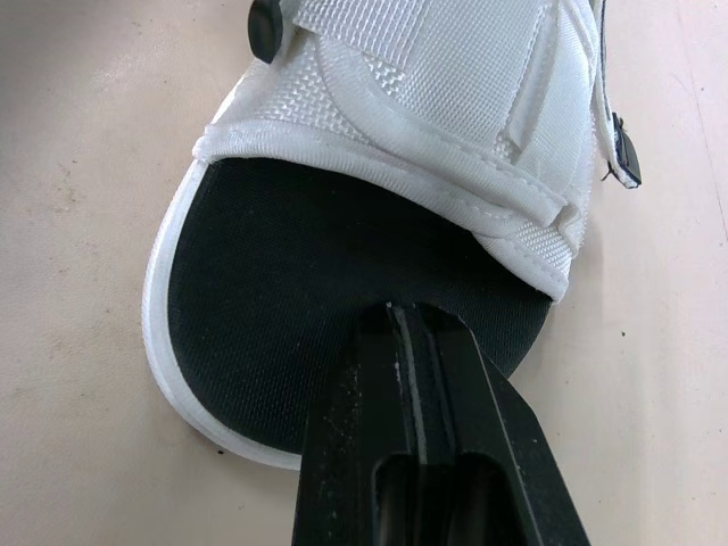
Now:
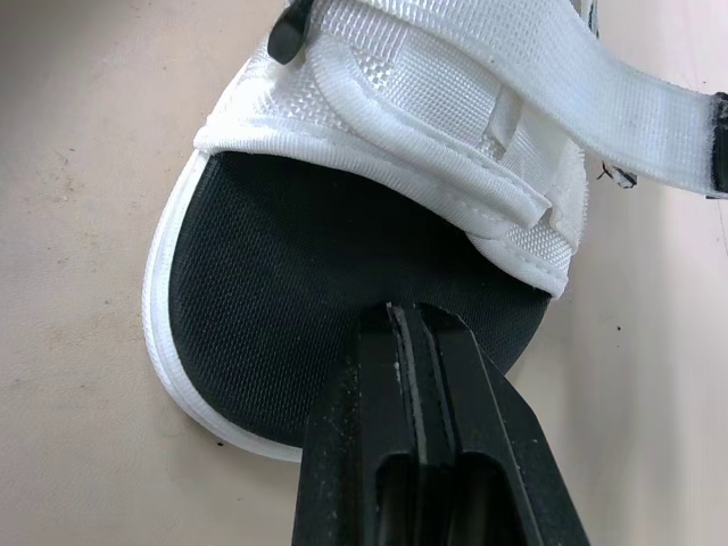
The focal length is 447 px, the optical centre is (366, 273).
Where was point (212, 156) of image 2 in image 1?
[210, 165]
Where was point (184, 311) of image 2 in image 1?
[184, 317]
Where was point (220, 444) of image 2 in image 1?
[220, 452]
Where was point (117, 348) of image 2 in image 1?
[118, 357]
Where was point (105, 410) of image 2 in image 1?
[105, 418]
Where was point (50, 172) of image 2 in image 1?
[53, 183]
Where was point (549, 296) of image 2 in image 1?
[550, 300]
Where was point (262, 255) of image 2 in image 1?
[261, 262]
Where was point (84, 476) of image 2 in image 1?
[84, 485]
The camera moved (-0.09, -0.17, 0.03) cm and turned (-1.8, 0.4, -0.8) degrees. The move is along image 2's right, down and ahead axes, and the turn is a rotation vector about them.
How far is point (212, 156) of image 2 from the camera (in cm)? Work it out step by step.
In image 1: (210, 165)
Lens distortion: small
Without the rotation = (210, 165) rotated by (1.8, -0.4, 0.8) degrees = (207, 148)
Disparity in y = 148 - 156 = -8 px, too small to triangulate
Estimated depth ≈ 8.5 cm
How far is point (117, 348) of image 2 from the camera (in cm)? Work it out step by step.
In image 1: (118, 357)
Lens distortion: small
Without the rotation = (118, 357) rotated by (1.8, -0.4, 0.8) degrees = (114, 339)
Disparity in y = 339 - 348 = -9 px, too small to triangulate
Estimated depth ≈ 8.9 cm
